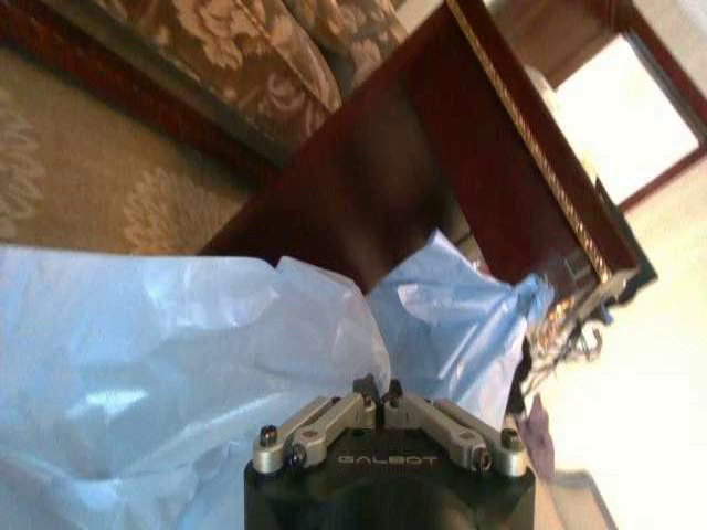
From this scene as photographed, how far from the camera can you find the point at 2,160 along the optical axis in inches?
26.27

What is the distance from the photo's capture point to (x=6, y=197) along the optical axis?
65.1cm

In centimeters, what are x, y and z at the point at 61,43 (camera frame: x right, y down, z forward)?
(-60.3, -34.6, 72.5)

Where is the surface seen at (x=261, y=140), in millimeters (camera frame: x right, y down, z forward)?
(-293, -294, 1086)

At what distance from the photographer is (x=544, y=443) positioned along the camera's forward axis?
7.229 feet

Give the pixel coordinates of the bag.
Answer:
(166, 364)

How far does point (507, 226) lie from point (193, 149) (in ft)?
3.302

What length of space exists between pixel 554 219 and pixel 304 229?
438 millimetres

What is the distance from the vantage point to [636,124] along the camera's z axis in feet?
7.688

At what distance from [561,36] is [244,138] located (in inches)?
90.44

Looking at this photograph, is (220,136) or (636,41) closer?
(220,136)

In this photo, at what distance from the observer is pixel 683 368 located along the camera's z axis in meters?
2.033

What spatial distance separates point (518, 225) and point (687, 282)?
2265 millimetres

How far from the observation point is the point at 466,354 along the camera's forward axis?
51.0 cm

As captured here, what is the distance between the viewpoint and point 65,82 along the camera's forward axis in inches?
33.32

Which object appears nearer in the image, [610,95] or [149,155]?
[149,155]

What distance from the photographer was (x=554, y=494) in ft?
7.354

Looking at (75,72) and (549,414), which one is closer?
(75,72)
